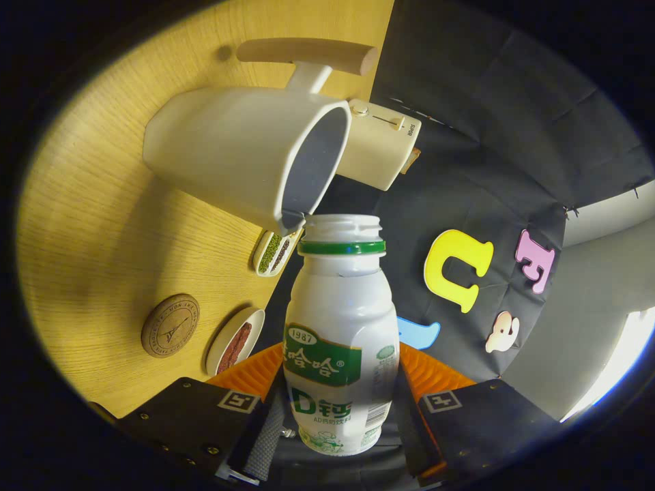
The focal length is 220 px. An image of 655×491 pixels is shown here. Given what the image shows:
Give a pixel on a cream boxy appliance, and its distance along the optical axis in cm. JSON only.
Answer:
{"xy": [380, 140], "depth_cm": 35.1}

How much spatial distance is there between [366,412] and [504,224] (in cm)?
96.4

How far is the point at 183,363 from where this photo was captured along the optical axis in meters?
0.219

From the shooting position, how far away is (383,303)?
0.091 metres

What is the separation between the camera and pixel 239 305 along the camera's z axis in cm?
37.3

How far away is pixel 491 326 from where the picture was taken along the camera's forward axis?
0.695m

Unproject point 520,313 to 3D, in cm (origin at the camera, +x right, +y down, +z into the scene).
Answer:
(87.4, 34.7, 68.9)

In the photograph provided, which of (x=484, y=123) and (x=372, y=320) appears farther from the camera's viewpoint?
(x=484, y=123)

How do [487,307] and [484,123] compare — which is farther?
[487,307]

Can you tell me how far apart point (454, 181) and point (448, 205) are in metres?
0.123

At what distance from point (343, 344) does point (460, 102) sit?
92.6 centimetres

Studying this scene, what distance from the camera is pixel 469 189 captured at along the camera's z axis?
0.718 m

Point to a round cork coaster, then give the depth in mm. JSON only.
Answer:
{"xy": [170, 325], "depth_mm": 175}

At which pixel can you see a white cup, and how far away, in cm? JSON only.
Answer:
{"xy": [243, 153], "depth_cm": 6.2}

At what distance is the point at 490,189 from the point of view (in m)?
0.710

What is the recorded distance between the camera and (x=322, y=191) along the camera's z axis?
12.6 cm

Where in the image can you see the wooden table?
(107, 225)

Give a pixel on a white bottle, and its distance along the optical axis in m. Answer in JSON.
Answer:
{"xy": [340, 341], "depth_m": 0.080}

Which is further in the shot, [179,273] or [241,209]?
[179,273]

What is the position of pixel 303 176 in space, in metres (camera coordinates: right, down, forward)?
(-0.014, -0.045, 0.122)

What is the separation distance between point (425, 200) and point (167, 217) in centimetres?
76.8

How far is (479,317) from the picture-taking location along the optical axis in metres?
0.701
